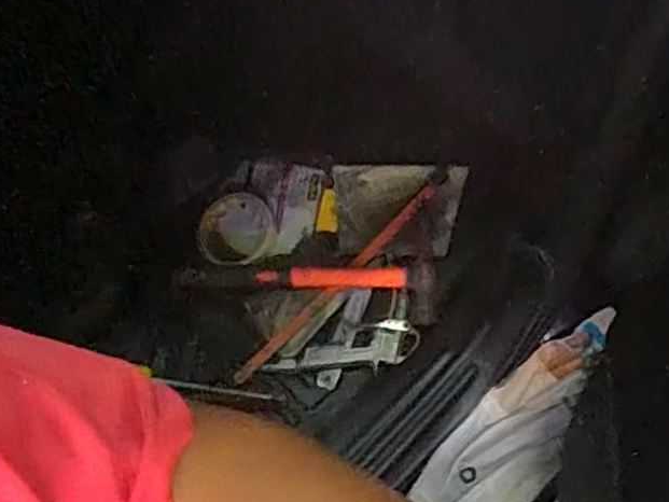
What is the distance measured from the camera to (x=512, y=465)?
0.653m

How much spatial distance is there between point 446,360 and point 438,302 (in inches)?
3.99

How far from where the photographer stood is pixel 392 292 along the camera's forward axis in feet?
2.469

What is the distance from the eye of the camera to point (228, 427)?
29.0cm

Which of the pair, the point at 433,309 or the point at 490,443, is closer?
the point at 490,443

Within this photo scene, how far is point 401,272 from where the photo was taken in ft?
2.467

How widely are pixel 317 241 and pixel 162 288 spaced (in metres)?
0.178

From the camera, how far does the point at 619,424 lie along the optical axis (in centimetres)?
65.1

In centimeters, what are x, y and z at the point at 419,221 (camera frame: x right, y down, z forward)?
(8.9, -3.1, 75.7)

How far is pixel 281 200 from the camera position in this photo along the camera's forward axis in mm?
836

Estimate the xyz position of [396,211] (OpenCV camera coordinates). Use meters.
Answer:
(0.067, -0.042, 0.776)

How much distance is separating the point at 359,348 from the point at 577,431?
0.223 metres

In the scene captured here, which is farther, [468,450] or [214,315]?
[214,315]

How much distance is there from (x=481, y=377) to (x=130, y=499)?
44.8cm

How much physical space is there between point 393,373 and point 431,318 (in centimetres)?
6.9

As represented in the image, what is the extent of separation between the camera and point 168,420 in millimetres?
283

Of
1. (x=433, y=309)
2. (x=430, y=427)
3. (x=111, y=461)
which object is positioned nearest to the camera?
(x=111, y=461)

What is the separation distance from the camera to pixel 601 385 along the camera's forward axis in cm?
64.7

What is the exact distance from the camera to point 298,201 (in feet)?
2.720

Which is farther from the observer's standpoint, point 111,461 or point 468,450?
point 468,450

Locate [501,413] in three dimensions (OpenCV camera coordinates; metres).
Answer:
(0.153, 0.148, 0.656)

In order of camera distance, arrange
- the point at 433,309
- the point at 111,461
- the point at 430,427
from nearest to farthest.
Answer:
the point at 111,461 < the point at 430,427 < the point at 433,309

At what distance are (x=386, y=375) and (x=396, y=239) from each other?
14.2 centimetres
